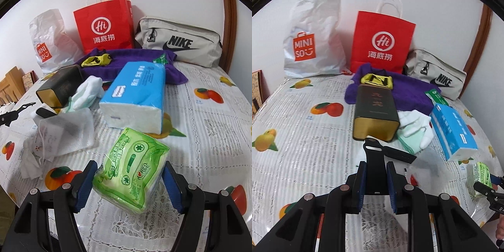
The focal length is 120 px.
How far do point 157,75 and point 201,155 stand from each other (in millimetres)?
148

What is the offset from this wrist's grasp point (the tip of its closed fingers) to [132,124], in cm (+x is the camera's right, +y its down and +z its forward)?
(0.5, -4.5, 5.3)

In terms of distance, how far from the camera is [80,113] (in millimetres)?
220

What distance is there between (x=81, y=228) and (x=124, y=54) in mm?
528

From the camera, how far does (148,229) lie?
9.6 cm

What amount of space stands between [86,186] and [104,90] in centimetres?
24.4

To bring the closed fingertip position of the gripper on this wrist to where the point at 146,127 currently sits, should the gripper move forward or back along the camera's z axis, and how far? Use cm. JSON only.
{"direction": "forward", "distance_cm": 4.9}

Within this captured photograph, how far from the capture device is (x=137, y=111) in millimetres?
156

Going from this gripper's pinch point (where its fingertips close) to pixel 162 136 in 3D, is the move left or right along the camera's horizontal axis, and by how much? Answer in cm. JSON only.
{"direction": "right", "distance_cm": 5.2}

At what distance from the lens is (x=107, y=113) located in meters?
0.18

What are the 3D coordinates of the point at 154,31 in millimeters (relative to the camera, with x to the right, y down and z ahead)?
(106, -366, 341)

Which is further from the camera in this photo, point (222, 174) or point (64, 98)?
point (64, 98)

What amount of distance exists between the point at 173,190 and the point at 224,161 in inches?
5.06

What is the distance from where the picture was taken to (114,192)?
90 mm

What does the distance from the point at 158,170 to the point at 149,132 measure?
0.09m

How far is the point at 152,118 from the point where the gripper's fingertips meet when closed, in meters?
0.07

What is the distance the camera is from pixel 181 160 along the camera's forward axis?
0.15 meters

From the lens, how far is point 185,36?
1.009 feet

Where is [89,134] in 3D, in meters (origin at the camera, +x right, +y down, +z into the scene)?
(-0.063, 0.014, 0.198)

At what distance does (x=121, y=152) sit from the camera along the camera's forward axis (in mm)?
107

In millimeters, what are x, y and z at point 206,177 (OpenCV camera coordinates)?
(110, 69, 124)

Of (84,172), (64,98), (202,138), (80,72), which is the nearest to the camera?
(84,172)

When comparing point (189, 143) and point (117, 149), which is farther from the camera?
point (189, 143)

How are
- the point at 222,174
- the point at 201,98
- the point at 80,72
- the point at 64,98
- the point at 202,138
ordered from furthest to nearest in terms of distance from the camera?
the point at 80,72 > the point at 64,98 > the point at 201,98 > the point at 202,138 > the point at 222,174

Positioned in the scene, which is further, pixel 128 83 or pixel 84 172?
pixel 128 83

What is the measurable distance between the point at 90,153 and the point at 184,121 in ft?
0.54

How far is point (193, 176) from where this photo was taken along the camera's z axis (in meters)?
0.13
